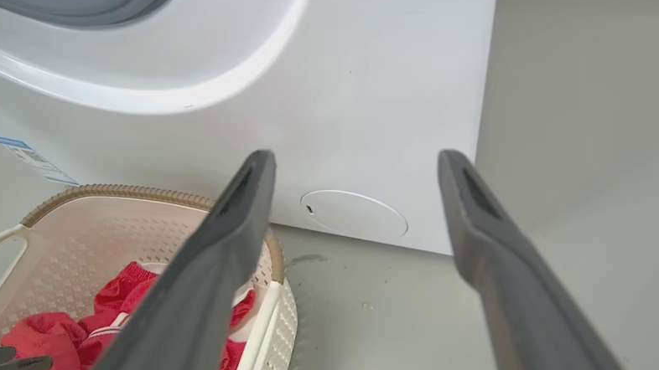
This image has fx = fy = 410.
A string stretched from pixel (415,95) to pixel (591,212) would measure 35.2 centimetres.
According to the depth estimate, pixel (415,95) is 25.6 centimetres from the camera.
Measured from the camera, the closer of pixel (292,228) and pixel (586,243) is pixel (586,243).
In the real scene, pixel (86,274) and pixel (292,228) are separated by 25.0 centimetres, point to point.
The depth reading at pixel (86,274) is 51.2 centimetres.
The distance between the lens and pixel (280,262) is 35.9 centimetres.
